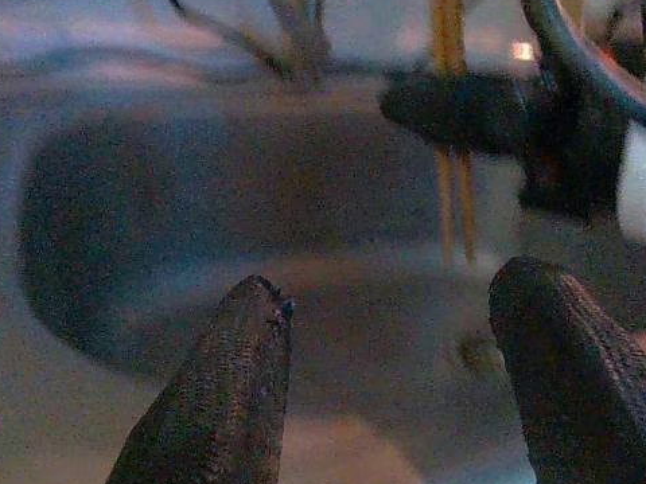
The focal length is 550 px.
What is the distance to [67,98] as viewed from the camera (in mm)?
412

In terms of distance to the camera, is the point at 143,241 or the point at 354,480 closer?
the point at 354,480

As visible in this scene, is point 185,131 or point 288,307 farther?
point 185,131

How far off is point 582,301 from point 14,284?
0.196m

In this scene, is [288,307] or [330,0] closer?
[288,307]

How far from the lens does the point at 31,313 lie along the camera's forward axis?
0.617 feet

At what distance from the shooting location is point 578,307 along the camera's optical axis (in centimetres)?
7.7

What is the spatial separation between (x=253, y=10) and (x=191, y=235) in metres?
0.211

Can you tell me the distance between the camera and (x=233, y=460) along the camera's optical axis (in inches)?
2.53

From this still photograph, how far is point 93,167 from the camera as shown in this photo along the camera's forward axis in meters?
0.388

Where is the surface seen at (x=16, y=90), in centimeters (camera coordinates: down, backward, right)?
(-11.1, -41.3, -22.5)

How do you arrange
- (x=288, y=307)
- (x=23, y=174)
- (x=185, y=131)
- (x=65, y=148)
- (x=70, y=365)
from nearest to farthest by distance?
1. (x=288, y=307)
2. (x=70, y=365)
3. (x=23, y=174)
4. (x=65, y=148)
5. (x=185, y=131)

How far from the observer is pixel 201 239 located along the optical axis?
474mm

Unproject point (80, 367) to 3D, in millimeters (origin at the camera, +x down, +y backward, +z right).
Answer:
(38, -163, -72)

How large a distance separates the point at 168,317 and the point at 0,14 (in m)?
0.269

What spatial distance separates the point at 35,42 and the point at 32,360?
376mm

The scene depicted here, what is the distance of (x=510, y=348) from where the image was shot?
0.296ft

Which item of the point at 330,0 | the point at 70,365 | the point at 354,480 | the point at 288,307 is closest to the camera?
the point at 288,307

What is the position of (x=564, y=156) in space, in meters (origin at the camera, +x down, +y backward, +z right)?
(-0.028, -0.173, 0.078)

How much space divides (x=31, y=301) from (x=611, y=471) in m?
0.202

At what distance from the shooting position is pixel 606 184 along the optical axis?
0.165 metres

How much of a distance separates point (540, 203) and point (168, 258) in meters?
0.341

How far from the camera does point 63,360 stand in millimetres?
166
